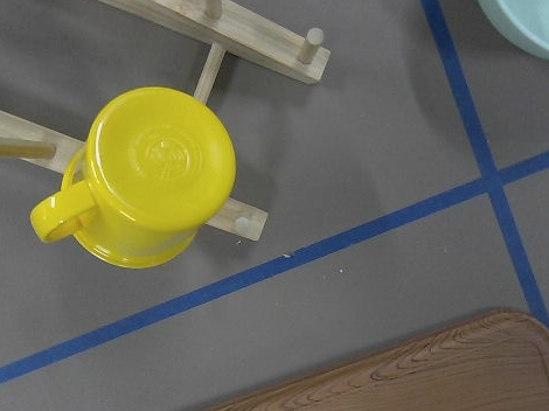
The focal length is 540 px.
The photo places pixel (x=530, y=300) at a depth of 0.356 m.
From the lens, pixel (x=276, y=361) is about 0.347 m away.
The scene depth at pixel (x=278, y=404) is 0.336 m.
The scene depth at pixel (x=213, y=51) is 0.323 m.
Pixel (x=445, y=237) appears at a camera distance of 0.350 m.
Along the camera's viewing axis, pixel (x=382, y=385) is 0.338 m out.
Measured from the camera, pixel (x=68, y=9) is 0.325 m away.
The estimated distance from pixel (x=530, y=300) to pixel (x=276, y=361) is 0.167 m.
